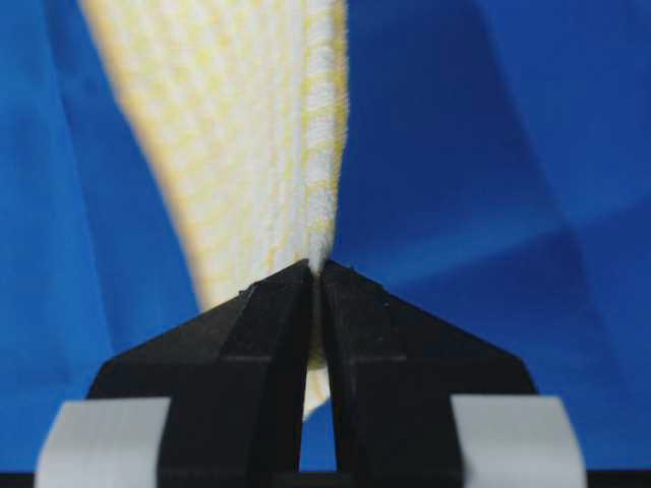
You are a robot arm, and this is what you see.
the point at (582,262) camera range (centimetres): 26.8
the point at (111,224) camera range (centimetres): 29.9
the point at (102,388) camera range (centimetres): 7.8
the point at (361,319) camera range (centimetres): 10.3
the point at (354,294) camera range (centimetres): 11.7
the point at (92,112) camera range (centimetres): 30.7
